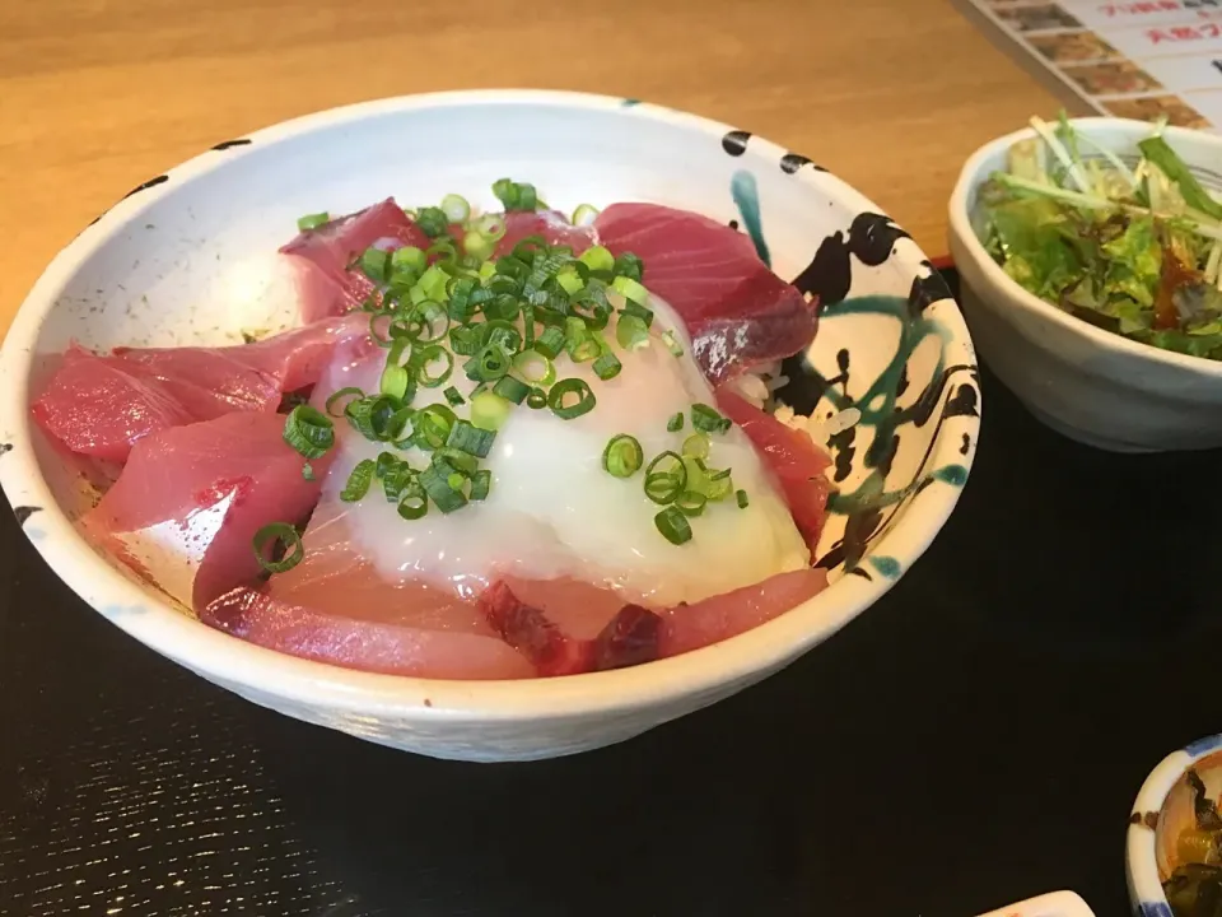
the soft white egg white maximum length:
0.089 m
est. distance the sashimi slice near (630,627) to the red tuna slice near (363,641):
0.047 m
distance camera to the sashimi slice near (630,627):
0.277 m
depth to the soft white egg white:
0.308 m
